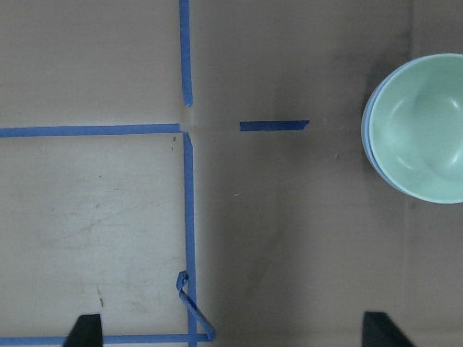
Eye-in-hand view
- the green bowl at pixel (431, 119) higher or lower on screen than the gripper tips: higher
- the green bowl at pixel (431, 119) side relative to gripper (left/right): right
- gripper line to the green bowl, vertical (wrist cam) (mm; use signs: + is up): +74
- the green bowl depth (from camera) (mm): 443
